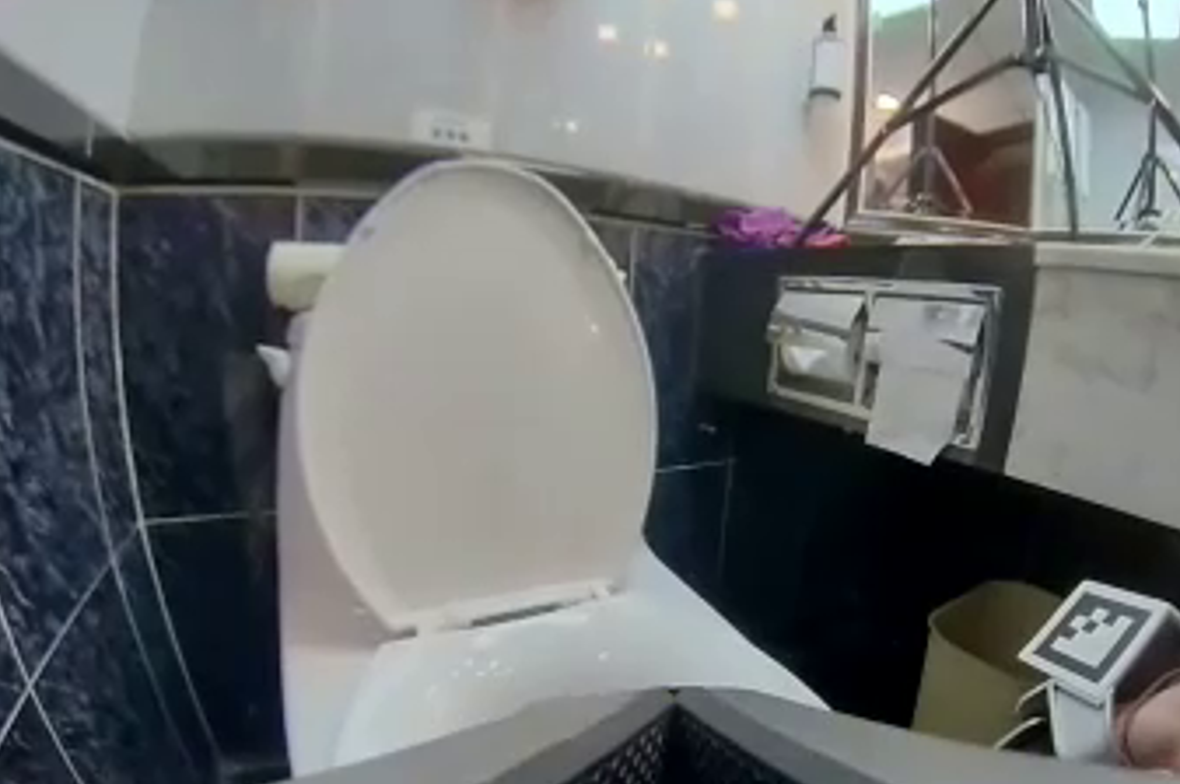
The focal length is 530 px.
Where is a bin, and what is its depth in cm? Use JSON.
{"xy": [975, 677], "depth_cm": 58.9}
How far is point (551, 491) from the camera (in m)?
0.53
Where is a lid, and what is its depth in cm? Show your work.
Pixel: (477, 421)
Opposite edges: (300, 426), (643, 352)
Size in pixels = sqrt((643 - 300)^2 + (426 - 352)^2) = 351 px
Physical size ≈ 34.4 cm
Distance = focal length * physical size / size in pixels = 530 * 34.4 / 351 = 51.9 cm
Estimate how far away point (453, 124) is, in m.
0.61
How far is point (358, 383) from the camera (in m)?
0.43
